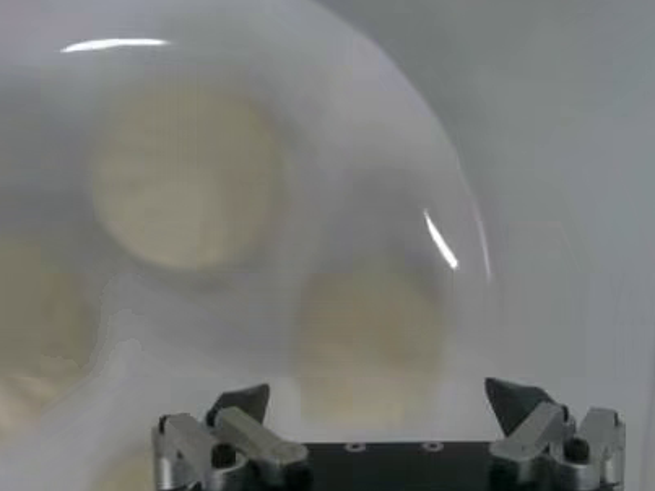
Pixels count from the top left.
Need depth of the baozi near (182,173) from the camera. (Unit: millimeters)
243 mm
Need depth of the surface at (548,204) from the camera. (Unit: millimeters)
330 mm
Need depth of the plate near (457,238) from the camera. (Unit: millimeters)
279 mm
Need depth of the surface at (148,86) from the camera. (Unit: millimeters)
235 mm
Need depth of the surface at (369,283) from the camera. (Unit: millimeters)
274 mm
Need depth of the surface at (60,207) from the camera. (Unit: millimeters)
225 mm
